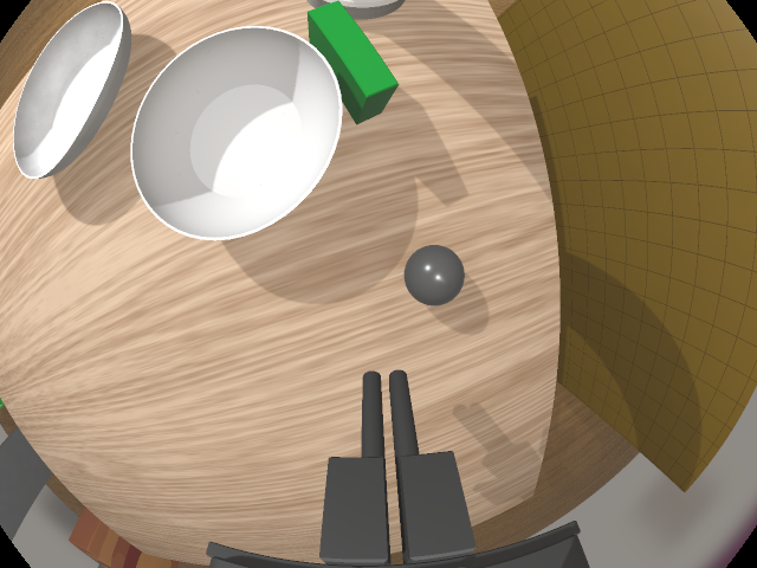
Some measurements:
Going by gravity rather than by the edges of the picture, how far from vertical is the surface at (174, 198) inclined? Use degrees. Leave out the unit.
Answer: 31
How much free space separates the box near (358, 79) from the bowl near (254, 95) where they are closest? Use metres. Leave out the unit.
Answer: 0.005
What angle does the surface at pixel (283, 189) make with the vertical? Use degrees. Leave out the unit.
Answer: 40
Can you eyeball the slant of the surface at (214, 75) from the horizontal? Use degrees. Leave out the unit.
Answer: 52
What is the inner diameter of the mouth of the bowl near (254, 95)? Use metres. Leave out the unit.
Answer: 0.133
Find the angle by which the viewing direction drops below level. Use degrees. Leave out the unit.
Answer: 72
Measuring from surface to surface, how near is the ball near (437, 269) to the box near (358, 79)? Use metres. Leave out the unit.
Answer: 0.098
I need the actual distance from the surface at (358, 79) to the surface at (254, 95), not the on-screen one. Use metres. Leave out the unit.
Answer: 0.086
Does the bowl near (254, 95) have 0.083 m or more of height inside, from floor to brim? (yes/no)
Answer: no
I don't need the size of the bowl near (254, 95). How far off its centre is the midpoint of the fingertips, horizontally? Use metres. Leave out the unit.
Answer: 0.167
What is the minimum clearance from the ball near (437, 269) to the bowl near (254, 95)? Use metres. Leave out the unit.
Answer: 0.079
